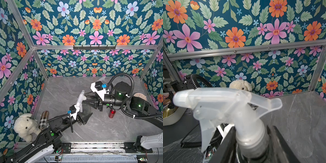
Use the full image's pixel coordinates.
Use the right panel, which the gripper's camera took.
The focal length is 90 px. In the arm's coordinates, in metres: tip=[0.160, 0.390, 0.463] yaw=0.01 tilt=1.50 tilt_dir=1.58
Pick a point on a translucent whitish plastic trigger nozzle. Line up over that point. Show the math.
Translucent whitish plastic trigger nozzle: pixel (223, 101)
Where the gripper would land: (251, 131)
Error right in the image ≈ -0.023 m
Error up in the image ≈ 0.002 m
Image right, in the arm's axes = (cos(yaw), sin(yaw)) = (cos(0.01), sin(0.01)) = (1.000, 0.010)
Image up, in the arm's axes = (-sin(yaw), cos(yaw)) = (-0.010, 1.000)
Move = error right × image right + error up × image up = -0.023 × (1.000, 0.010) + 0.002 × (-0.010, 1.000) = (-0.023, 0.002) m
Target = tip + move = (0.160, 0.390) + (-0.023, 0.002) = (0.137, 0.392) m
Length of the move = √((-0.023)² + 0.002²) = 0.023 m
Lined up before the move (within 0.02 m)? 0.023 ≥ 0.02, so no
